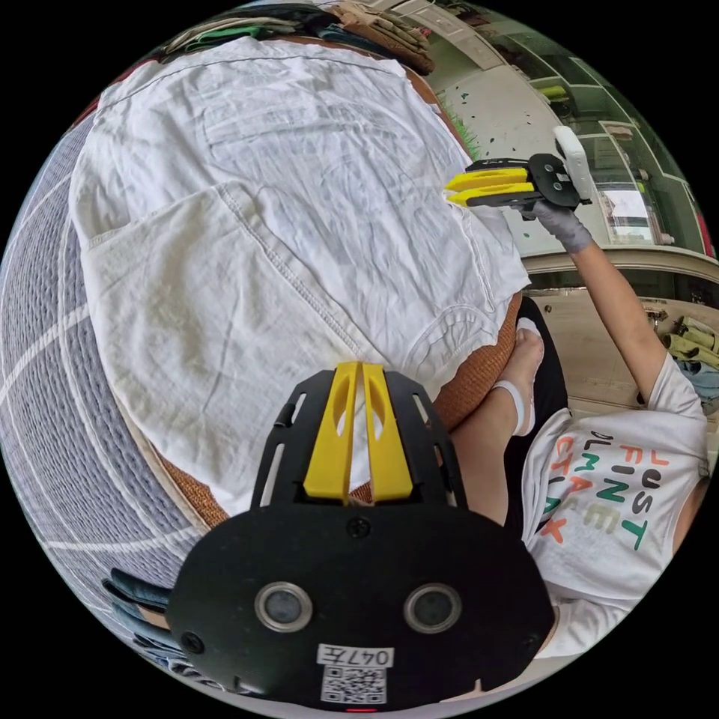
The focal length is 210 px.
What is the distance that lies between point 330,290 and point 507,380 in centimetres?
48.3

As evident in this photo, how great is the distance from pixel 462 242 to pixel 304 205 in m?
0.335

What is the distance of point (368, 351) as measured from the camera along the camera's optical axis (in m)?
0.277

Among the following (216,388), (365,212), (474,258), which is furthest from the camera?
(474,258)

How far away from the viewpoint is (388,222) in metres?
0.277

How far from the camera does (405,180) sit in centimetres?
29.2

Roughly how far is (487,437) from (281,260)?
0.452m

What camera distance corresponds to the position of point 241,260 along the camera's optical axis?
0.179m

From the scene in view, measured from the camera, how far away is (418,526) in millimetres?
47

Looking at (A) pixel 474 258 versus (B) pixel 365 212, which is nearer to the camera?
(B) pixel 365 212

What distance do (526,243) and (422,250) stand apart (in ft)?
4.892

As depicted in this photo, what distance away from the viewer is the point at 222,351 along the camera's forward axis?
181 millimetres

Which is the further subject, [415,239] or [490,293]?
[490,293]

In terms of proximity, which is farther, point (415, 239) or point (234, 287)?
point (415, 239)

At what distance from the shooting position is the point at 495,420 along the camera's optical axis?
395 millimetres

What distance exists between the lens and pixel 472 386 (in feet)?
1.330

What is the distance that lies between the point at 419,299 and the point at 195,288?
0.981 feet

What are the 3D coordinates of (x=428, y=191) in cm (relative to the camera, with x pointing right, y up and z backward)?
(13.1, 35.1, -32.3)

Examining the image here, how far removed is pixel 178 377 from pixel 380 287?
0.867 feet

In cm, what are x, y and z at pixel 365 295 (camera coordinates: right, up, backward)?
(0.4, 9.4, -26.7)

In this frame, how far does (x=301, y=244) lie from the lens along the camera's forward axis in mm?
214

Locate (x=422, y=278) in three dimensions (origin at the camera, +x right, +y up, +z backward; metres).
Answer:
(0.097, 0.143, -0.316)

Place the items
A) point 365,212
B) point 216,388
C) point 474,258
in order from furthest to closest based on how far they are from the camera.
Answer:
point 474,258 > point 365,212 > point 216,388
